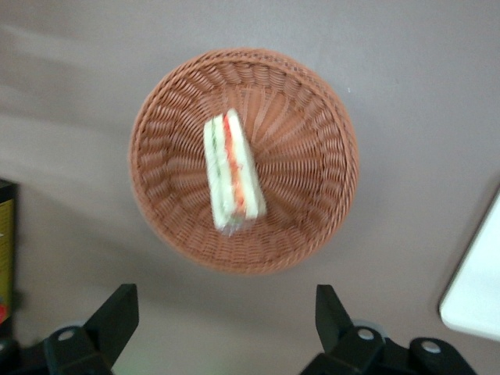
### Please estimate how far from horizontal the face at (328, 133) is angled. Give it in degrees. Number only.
58

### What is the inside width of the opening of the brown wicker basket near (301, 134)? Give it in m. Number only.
0.275

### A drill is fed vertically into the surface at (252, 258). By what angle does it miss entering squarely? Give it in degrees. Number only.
55

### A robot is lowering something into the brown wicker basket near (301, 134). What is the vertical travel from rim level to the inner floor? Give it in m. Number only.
0.046

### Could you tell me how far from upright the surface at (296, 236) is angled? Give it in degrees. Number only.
35

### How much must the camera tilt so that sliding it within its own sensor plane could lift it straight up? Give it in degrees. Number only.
73

